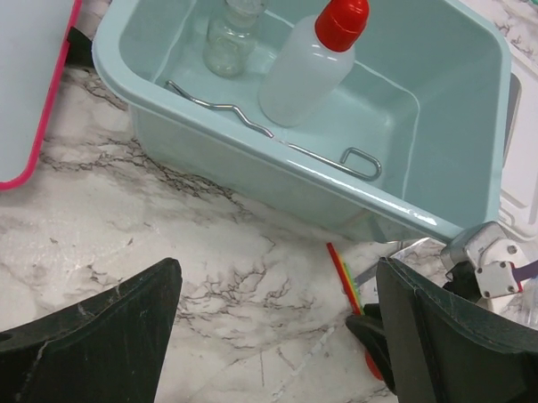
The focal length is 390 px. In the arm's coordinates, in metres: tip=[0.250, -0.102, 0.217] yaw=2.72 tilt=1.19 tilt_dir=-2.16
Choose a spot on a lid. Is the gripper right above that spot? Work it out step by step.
Lid: at (341, 20)
Where the gripper would land: (196, 302)
Offset right in the image ≈ 0.067 m
Offset up in the image ≈ 0.192 m
Image right, in the arm's axes = (cos(yaw), sin(yaw)) = (cos(2.72), sin(2.72)) = (-0.912, 0.409)
Image up, in the arm's axes = (-sin(yaw), cos(yaw)) = (-0.409, -0.912)
Move = offset right × image right + offset up × image up = 0.067 × (-0.912, 0.409) + 0.192 × (-0.409, -0.912) = (-0.140, -0.148) m
Goal = tip + move = (0.250, -0.102) + (-0.140, -0.148) = (0.110, -0.250) m
Length of the move = √((-0.140)² + (-0.148)²) = 0.204 m
Lined up (within 0.02 m)? 0.204 ≥ 0.02, so no
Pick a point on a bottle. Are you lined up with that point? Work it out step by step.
Bottle: at (313, 66)
Where the gripper would land: (196, 302)
Offset right in the image ≈ 0.064 m
Offset up in the image ≈ 0.182 m
Image right, in the arm's axes = (cos(yaw), sin(yaw)) = (cos(2.72), sin(2.72)) = (-0.912, 0.409)
Image up, in the arm's axes = (-sin(yaw), cos(yaw)) = (-0.409, -0.912)
Move = offset right × image right + offset up × image up = 0.064 × (-0.912, 0.409) + 0.182 × (-0.409, -0.912) = (-0.133, -0.140) m
Goal = tip + move = (0.250, -0.102) + (-0.133, -0.140) = (0.117, -0.242) m
Length of the move = √((-0.133)² + (-0.140)²) = 0.193 m
Lined up (within 0.02 m)? 0.193 ≥ 0.02, so no
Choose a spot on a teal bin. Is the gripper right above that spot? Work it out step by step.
Teal bin: at (414, 108)
Where the gripper would land: (196, 302)
Offset right in the image ≈ 0.218 m
Offset up in the image ≈ 0.214 m
Image right, in the arm's axes = (cos(yaw), sin(yaw)) = (cos(2.72), sin(2.72)) = (-0.912, 0.409)
Image up, in the arm's axes = (-sin(yaw), cos(yaw)) = (-0.409, -0.912)
Move = offset right × image right + offset up × image up = 0.218 × (-0.912, 0.409) + 0.214 × (-0.409, -0.912) = (-0.286, -0.106) m
Goal = tip + move = (0.250, -0.102) + (-0.286, -0.106) = (-0.036, -0.208) m
Length of the move = √((-0.286)² + (-0.106)²) = 0.305 m
Lined up (within 0.02 m)? 0.305 ≥ 0.02, so no
